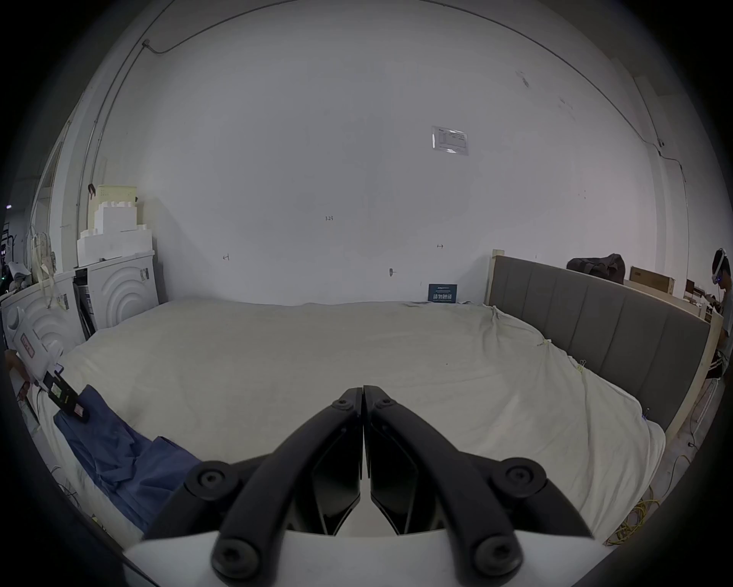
Measure how much further back the surface at (382, 372) is relative to the surface at (532, 436).
(A) 26.3 cm
(B) 42.6 cm
Answer: A
Measure how much further back the surface at (413, 216) is relative to the surface at (451, 323).
(A) 23.9 cm
(B) 11.1 cm
(C) 5.2 cm
(D) 51.5 cm
Answer: A
What's the camera depth reading for the surface at (502, 190)?
(A) 107.4 cm
(B) 62.6 cm
(C) 36.5 cm
Answer: A
Let me know the depth of the surface at (444, 197).
(A) 62.8 cm
(B) 108.7 cm
(C) 325.3 cm
(D) 188.1 cm
Answer: B
